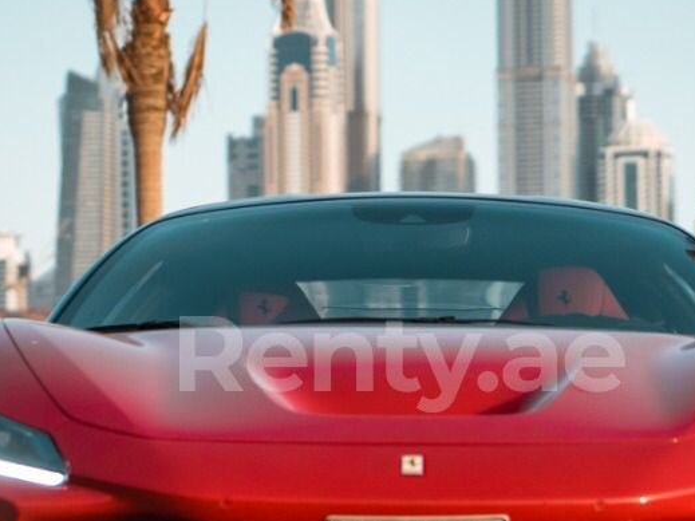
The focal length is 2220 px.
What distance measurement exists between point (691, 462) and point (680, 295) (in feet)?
4.66

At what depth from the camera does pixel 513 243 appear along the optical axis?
602cm

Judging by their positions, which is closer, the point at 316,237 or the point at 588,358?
the point at 588,358

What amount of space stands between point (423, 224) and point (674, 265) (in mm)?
687

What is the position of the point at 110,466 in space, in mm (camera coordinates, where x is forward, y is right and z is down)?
(4419, -472, 410)

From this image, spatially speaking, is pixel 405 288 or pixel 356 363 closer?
pixel 356 363

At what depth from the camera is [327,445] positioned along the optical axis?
442cm

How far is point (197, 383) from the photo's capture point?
15.4 feet

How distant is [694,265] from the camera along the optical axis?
19.6 feet

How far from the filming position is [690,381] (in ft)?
15.5

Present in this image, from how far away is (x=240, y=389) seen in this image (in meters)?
4.63

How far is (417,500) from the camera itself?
433 cm

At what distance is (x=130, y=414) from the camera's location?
14.8 ft

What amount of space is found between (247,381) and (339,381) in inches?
7.7

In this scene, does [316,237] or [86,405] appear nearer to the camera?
[86,405]

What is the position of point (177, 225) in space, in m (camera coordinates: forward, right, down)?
(6.24, -0.48, -0.10)

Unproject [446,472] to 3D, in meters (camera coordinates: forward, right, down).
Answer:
(4.37, 0.20, 0.42)

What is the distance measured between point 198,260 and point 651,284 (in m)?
1.20

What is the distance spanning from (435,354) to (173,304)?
1.13m

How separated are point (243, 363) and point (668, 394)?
91 cm

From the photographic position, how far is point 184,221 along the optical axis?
627 centimetres
